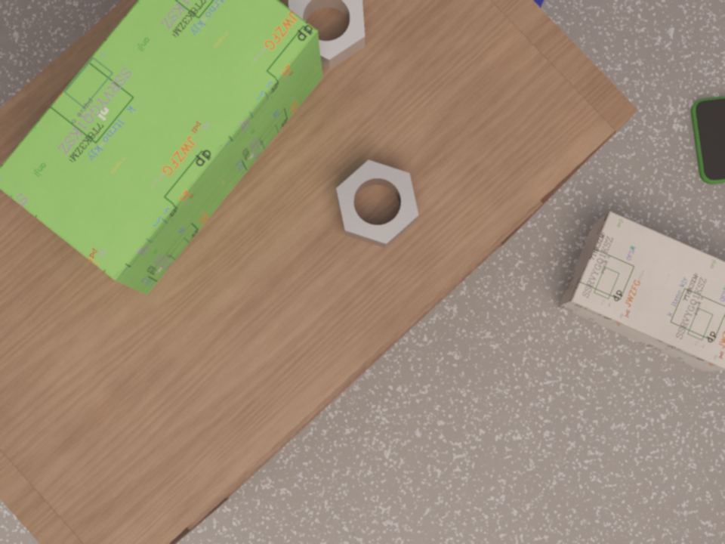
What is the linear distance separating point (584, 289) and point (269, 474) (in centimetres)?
28.4

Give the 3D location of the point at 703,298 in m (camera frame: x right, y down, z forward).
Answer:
(0.254, 0.019, 0.906)

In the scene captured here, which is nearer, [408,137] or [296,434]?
[408,137]

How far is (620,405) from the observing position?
96.2 centimetres

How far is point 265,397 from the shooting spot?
529 mm

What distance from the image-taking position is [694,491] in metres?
0.956

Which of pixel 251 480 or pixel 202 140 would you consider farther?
pixel 251 480

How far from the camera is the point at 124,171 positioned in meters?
0.465

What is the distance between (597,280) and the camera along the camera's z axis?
2.977 feet

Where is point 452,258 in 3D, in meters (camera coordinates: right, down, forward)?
(0.040, -0.006, 0.535)

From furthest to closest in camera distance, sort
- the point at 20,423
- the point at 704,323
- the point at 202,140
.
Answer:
1. the point at 704,323
2. the point at 20,423
3. the point at 202,140

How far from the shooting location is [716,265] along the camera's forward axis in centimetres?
90.9

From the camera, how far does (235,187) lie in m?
0.538

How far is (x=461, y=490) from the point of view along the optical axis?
955mm

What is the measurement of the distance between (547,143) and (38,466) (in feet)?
0.864

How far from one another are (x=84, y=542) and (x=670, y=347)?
0.535 m

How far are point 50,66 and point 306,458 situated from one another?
1.601 feet
